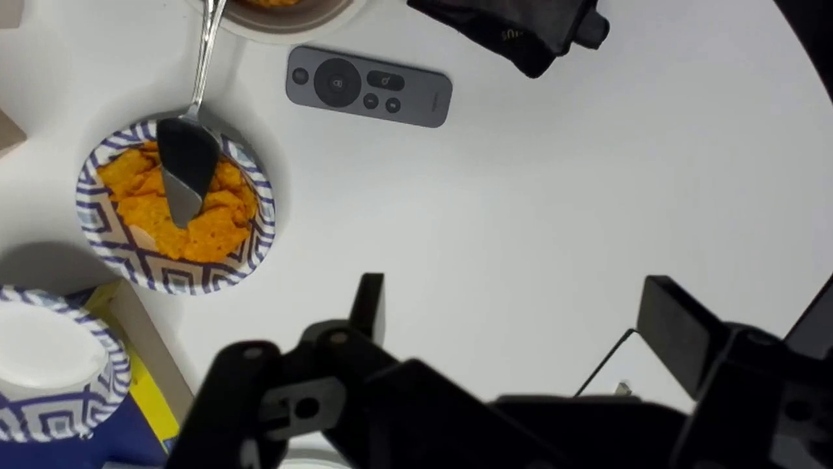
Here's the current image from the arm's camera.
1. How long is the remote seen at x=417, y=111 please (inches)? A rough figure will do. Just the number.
6
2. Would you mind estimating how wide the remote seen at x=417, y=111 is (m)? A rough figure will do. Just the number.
0.05
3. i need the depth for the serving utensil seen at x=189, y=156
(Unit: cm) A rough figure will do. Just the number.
37
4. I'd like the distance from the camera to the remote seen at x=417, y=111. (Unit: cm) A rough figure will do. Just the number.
42
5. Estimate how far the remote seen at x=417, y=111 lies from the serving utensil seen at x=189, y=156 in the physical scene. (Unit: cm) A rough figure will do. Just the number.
19
